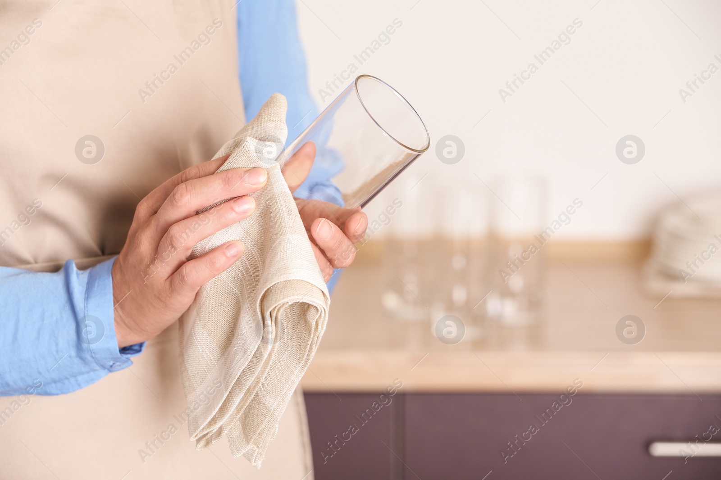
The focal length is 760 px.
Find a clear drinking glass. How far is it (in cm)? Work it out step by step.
Location: (365, 138)
Opposite edges: (301, 187), (409, 104)
Size in pixels = √((409 - 301)² + (187 - 104)²) = 136 px
Physical size ≈ 11.4 cm
Depth = focal length · physical size / size in pixels = 760 · 11.4 / 136 = 63.7 cm
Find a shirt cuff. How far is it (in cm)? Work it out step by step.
Location: (104, 321)
Opposite edges: (94, 267), (113, 370)
Size in pixels = √((113 - 94)² + (370 - 267)²) = 105 px
Physical size ≈ 9.2 cm
Depth = focal length · physical size / size in pixels = 760 · 9.2 / 105 = 66.6 cm
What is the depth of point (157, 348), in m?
0.770
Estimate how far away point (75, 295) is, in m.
0.664
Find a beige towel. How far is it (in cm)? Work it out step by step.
Location: (254, 307)
Opposite edges: (234, 454), (280, 97)
Size in pixels = √((280 - 234)² + (454 - 97)²) = 360 px
Physical size ≈ 30.4 cm
Depth = focal length · physical size / size in pixels = 760 · 30.4 / 360 = 64.2 cm
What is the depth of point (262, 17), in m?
0.938
